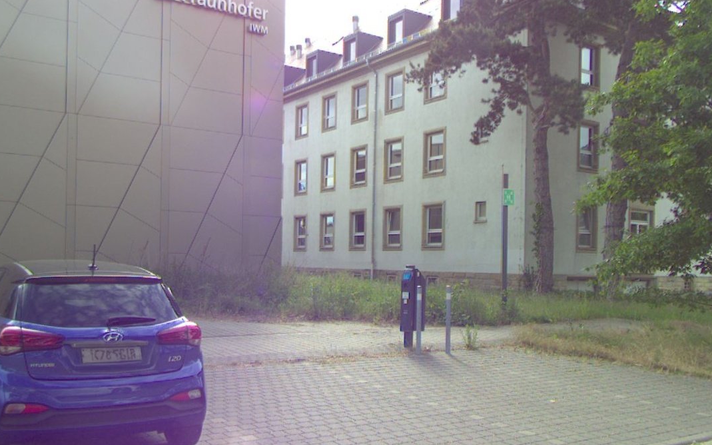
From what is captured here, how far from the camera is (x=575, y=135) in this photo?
3092 cm

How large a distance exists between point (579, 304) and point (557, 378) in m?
10.2

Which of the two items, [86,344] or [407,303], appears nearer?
[86,344]

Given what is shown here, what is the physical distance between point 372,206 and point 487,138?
26.9ft

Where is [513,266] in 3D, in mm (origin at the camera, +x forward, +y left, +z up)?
(28758, -6532, -1783)

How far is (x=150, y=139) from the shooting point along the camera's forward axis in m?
18.7

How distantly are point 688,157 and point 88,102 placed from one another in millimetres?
14375

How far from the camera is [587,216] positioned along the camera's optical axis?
3172cm

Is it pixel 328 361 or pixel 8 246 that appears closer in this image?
pixel 328 361

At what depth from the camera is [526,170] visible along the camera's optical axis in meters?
29.0

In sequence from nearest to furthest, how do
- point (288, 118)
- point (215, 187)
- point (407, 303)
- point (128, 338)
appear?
1. point (128, 338)
2. point (407, 303)
3. point (215, 187)
4. point (288, 118)

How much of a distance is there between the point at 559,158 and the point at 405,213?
7.67 metres

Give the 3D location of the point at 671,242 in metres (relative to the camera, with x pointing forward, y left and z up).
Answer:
(12.46, -5.48, -0.35)

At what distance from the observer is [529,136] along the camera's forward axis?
81.6 ft

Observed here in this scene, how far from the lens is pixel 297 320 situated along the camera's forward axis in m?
13.8

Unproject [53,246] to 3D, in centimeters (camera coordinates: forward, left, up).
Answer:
(1685, 819, -60)

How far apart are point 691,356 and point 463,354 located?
3513 mm

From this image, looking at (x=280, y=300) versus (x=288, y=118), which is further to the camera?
(x=288, y=118)

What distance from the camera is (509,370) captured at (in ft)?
31.7

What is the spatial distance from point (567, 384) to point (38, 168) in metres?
14.1

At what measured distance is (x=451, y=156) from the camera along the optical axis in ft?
104

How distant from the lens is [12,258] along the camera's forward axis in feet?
53.1

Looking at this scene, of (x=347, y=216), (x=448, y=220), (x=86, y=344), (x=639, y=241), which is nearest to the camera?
(x=86, y=344)
